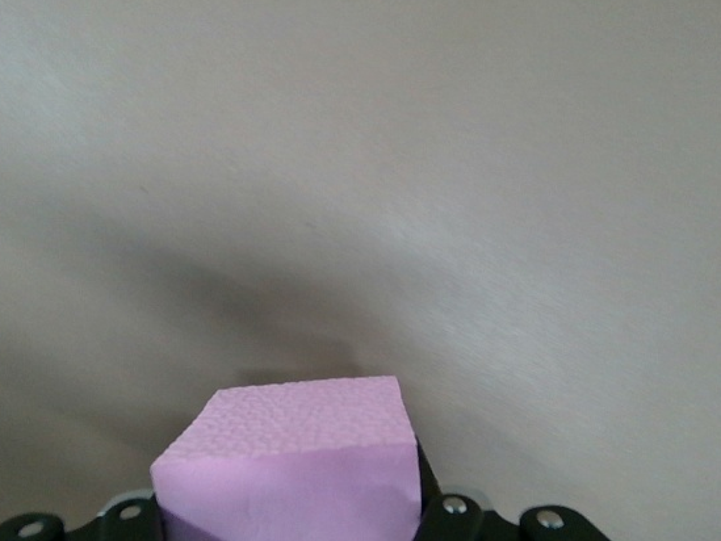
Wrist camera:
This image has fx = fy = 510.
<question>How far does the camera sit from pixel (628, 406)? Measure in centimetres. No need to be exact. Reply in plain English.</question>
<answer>The estimated depth of pixel (628, 406) from the camera is 21 centimetres.</answer>
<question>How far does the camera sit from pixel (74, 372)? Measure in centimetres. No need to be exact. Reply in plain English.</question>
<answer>The estimated depth of pixel (74, 372) from the camera is 21 centimetres.</answer>
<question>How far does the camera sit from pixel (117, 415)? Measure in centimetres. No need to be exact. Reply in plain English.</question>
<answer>The estimated depth of pixel (117, 415) from the camera is 21 centimetres.</answer>
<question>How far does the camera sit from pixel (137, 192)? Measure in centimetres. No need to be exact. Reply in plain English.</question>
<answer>The estimated depth of pixel (137, 192) from the camera is 21 centimetres.</answer>
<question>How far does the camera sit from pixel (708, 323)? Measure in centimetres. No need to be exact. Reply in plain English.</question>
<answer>The estimated depth of pixel (708, 323) from the camera is 21 centimetres.</answer>
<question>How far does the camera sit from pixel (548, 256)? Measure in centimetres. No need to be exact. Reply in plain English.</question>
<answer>The estimated depth of pixel (548, 256) from the camera is 21 centimetres.</answer>
